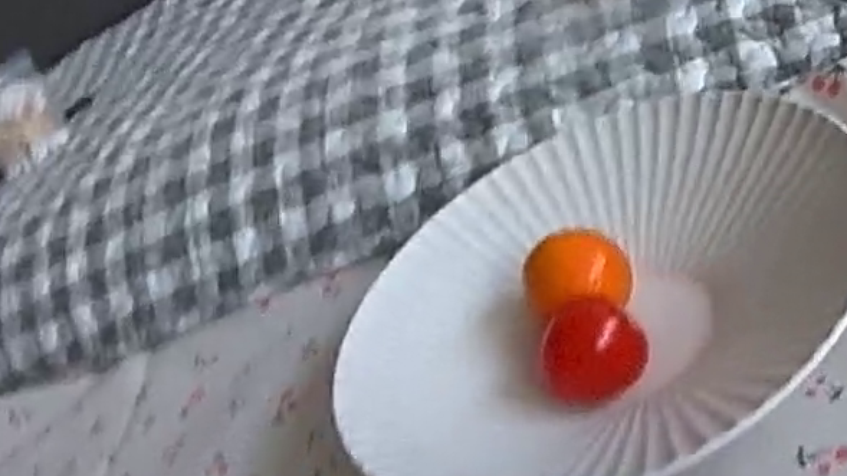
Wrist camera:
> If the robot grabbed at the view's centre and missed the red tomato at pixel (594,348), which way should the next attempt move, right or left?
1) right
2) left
1
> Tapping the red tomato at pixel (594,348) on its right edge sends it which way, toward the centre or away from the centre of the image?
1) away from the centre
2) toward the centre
2
